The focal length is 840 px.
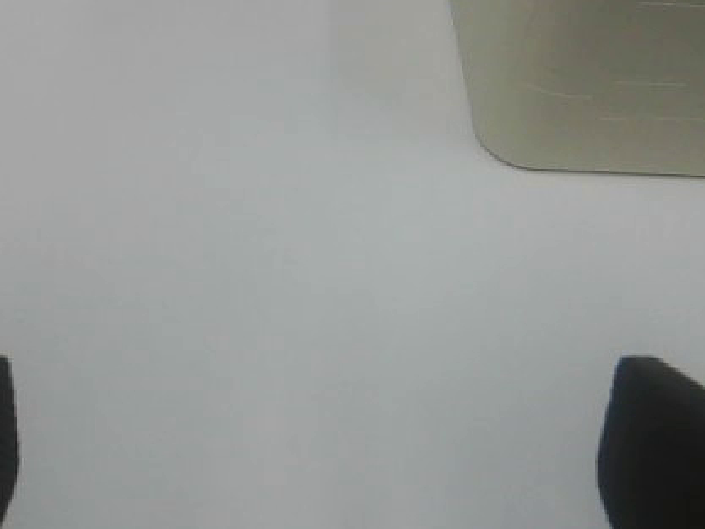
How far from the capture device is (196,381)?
0.380 m

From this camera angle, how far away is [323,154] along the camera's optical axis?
466 mm

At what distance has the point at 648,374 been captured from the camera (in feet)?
0.372

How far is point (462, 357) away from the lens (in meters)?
0.401

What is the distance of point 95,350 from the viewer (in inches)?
15.07

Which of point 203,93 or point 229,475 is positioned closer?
point 229,475

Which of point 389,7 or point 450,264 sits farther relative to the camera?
point 389,7

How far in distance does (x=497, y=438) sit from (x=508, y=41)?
191 millimetres

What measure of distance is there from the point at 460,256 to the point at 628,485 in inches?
12.60

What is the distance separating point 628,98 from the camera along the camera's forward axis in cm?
42.5

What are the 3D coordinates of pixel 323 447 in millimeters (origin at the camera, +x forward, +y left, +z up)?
(369, 13, -78)

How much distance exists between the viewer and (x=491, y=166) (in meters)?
0.473

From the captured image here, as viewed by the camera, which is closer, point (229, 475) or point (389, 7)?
point (229, 475)

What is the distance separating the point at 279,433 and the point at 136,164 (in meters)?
0.170

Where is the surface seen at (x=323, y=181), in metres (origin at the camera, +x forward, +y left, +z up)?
(0.455, 0.016, 0.045)

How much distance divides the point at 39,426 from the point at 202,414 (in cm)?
6.8

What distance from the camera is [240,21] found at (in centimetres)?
52.4

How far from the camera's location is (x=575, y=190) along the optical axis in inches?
18.47

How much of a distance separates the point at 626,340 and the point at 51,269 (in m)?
0.278

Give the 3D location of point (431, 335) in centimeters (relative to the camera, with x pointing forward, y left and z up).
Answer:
(40.6, -3.7, -3.3)

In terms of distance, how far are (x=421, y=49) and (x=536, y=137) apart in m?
0.113
